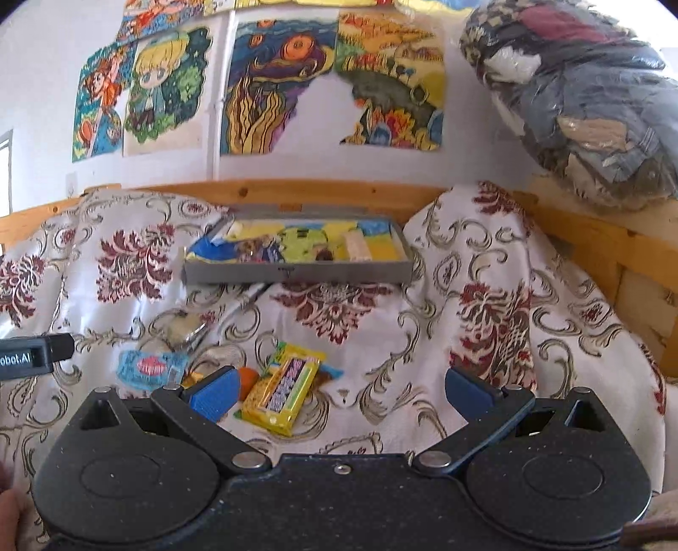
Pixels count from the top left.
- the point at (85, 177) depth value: 0.68m
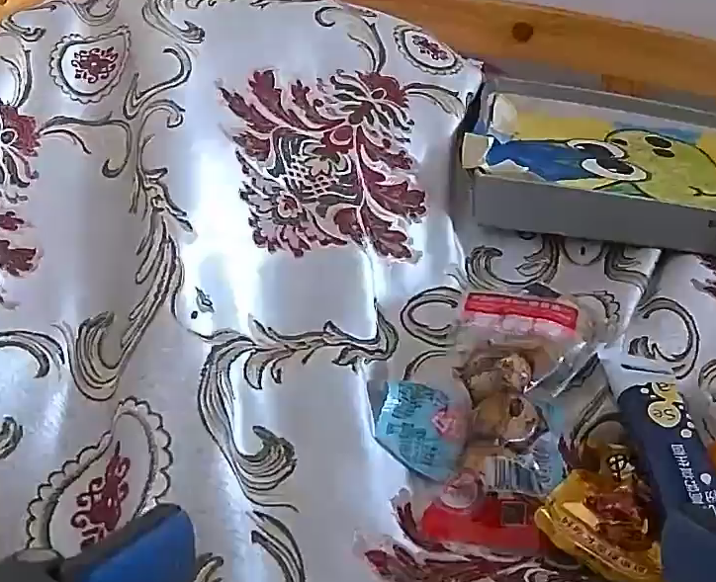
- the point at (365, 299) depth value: 0.40m
